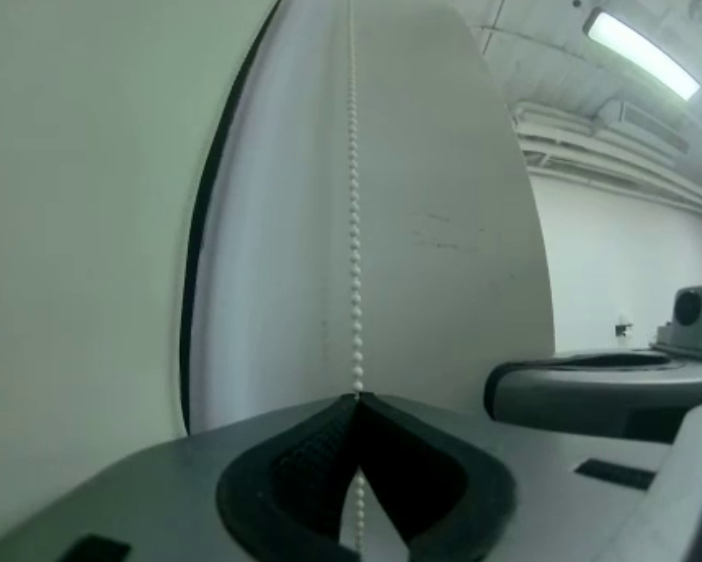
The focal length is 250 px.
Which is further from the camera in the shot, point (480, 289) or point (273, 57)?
point (273, 57)

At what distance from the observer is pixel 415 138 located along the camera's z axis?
155 mm

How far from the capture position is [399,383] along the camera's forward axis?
5.03 inches

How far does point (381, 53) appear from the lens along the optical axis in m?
0.176

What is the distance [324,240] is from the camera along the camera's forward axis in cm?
14.6

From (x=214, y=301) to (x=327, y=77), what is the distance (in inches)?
7.83

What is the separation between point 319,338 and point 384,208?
0.087 m

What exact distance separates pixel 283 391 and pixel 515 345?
13.6 cm

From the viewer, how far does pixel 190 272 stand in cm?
13.8

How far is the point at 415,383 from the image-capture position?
12.7 cm

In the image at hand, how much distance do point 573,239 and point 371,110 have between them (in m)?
2.366

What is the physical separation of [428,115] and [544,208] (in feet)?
7.317

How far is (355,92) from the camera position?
0.167 m

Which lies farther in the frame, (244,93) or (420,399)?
(244,93)

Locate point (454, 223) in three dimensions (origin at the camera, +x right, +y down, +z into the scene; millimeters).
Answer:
(63, -35, 141)

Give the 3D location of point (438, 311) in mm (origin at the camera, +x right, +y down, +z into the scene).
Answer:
(49, 17, 133)

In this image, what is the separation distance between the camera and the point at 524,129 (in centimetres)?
133.7

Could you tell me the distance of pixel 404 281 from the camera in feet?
0.452

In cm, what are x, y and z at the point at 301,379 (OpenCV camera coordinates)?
(-2.8, 5.6, 13.3)

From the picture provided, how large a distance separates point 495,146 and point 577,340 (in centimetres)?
217.6

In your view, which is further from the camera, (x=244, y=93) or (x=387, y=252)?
(x=244, y=93)
